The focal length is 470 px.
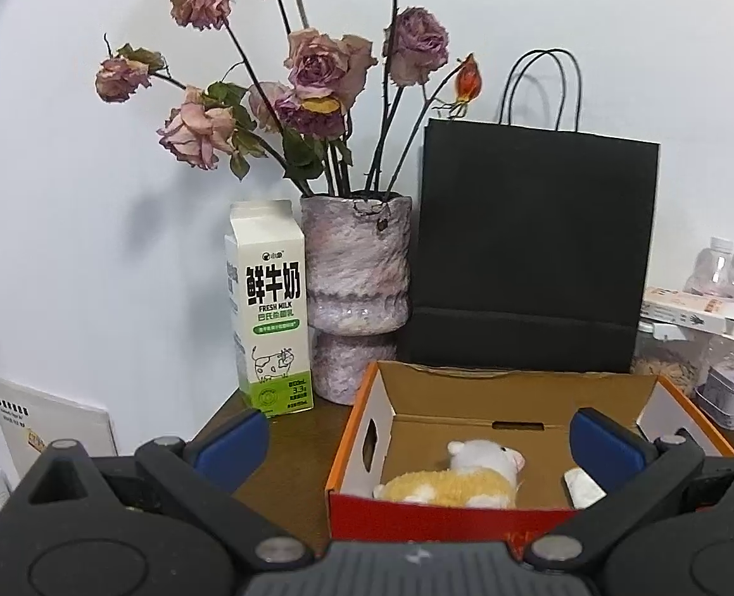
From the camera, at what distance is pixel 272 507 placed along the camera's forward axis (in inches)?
14.55

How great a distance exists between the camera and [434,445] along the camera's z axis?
0.46 meters

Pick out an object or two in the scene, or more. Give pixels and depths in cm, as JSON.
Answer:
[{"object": "plush sheep", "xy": [461, 479], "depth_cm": 32.2}, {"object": "cardboard box", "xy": [524, 431], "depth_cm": 48.1}, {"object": "milk carton", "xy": [268, 311], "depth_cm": 48.1}]

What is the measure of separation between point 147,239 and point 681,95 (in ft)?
2.58

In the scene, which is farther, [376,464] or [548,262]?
[548,262]

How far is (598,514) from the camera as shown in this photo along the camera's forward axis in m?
0.07

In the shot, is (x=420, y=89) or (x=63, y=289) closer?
(x=420, y=89)

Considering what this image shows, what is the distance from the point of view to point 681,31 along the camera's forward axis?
451 mm

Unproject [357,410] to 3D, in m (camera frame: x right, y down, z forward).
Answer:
(-0.009, 0.095, 0.392)

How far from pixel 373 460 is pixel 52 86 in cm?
78.7

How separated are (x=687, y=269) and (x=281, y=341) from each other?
0.53 metres

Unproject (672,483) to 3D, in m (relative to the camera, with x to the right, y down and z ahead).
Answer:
(0.056, 0.035, 0.070)

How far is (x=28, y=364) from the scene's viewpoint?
0.79m

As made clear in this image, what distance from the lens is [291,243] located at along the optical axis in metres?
0.48

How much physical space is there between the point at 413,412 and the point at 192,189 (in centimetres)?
42.7

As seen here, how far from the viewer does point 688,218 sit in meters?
0.52

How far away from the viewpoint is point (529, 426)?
49.1cm

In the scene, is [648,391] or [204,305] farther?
[204,305]
